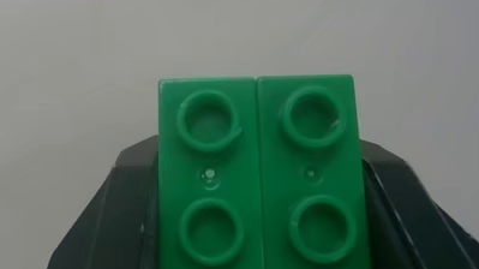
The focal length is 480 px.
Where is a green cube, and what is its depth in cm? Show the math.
Location: (209, 124)
Endpoints: (158, 182), (258, 180)
Apparent size = sqrt((258 - 158)**2 + (182 - 180)**2) = 100 px
Physical size ~ 1.6 cm
Depth = focal length * physical size / apparent size = 480 * 1.6 / 100 = 7.7 cm
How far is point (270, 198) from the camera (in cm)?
7.5
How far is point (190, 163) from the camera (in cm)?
7.7
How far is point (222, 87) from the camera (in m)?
0.080
